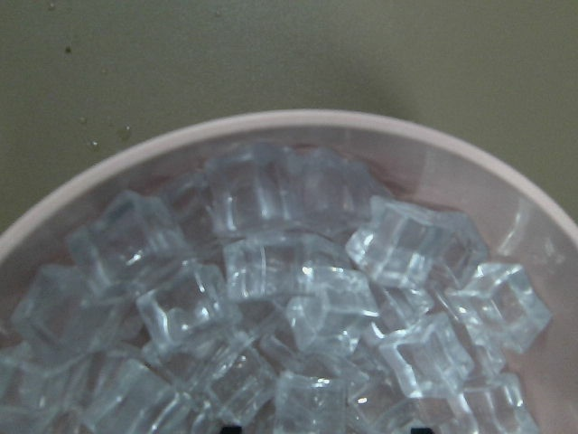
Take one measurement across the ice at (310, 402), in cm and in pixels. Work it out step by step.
Actual span: about 2.7 cm
Edges: (275, 402), (345, 402)
Span in pixels = 345 - 275 = 70 px
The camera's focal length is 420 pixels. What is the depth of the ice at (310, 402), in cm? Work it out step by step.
Depth = focal length * actual span / span in pixels = 420 * 2.7 / 70 = 16.2 cm
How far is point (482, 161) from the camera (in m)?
0.205
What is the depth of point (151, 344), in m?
0.143
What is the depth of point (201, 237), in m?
0.130
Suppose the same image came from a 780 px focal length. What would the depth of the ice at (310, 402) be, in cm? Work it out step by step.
Depth = focal length * actual span / span in pixels = 780 * 2.7 / 70 = 30.1 cm
